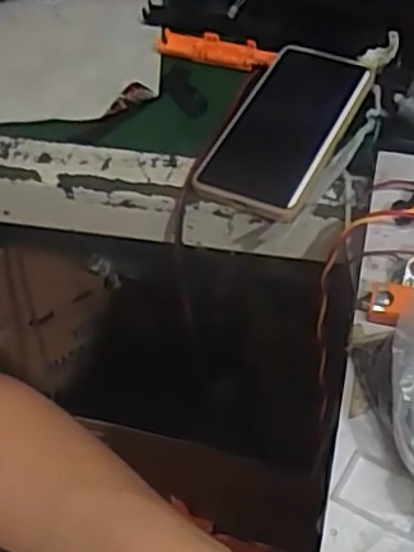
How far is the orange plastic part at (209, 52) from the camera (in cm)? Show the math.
Opposite edges: (157, 39), (273, 62)
Real size ≈ 10.1 cm
Apparent size = √((273 - 157)² + (62 - 39)²) = 118 px
Focal length ≈ 740 px
Distance = focal length · real size / apparent size = 740 · 10.1 / 118 = 63.3 cm
